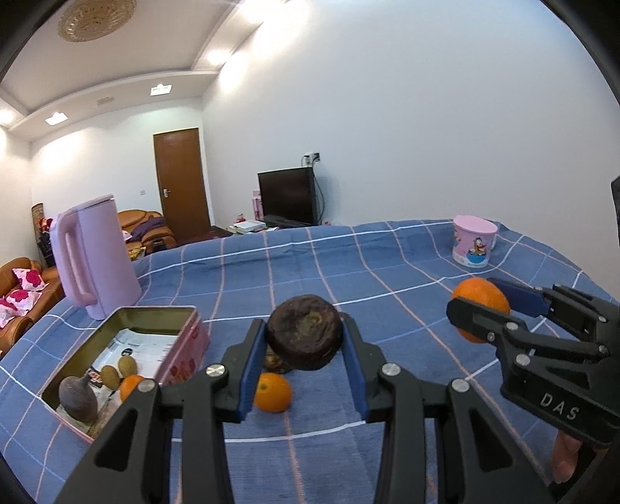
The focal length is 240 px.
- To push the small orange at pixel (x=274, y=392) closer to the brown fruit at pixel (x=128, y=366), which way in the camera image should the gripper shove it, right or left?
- Left
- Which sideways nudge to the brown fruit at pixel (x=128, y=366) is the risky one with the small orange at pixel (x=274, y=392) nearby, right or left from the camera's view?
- Right
